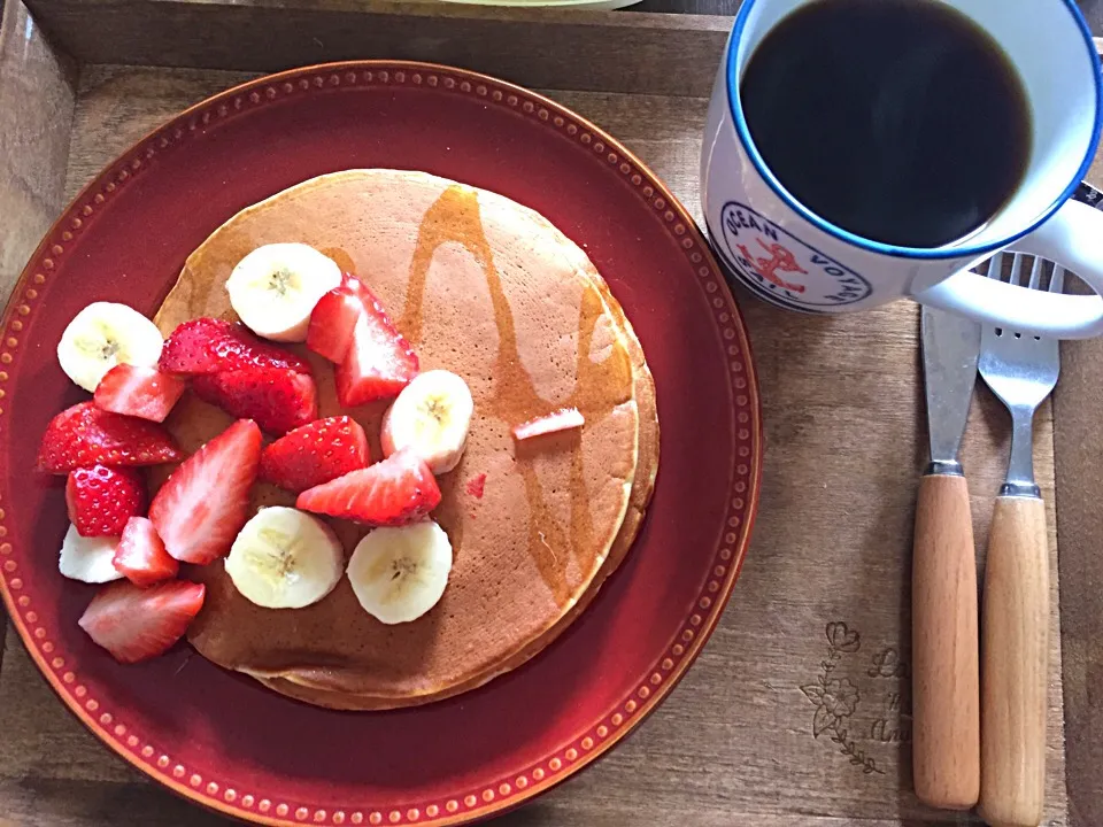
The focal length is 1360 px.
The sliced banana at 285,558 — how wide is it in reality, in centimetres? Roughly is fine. 3cm
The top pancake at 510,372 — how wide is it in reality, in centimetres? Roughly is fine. 14cm
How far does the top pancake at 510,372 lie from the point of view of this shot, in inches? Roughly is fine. 15in
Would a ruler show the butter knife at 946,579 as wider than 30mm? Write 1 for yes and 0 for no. 0
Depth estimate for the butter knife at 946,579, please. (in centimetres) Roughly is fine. 39cm
